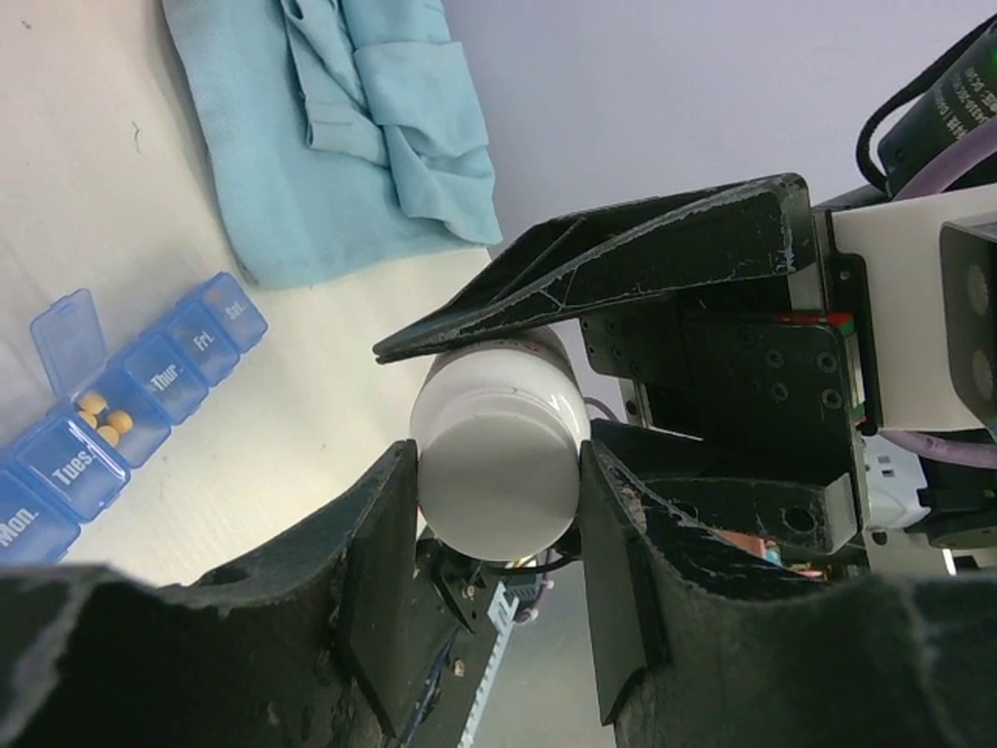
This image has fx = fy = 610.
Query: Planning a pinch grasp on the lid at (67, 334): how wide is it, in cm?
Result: 2.5
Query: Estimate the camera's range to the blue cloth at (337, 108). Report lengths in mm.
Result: 447
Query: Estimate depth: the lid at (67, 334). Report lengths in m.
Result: 0.225
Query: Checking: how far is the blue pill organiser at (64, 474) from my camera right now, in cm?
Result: 22.6
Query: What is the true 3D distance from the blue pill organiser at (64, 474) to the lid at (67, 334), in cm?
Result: 5.3
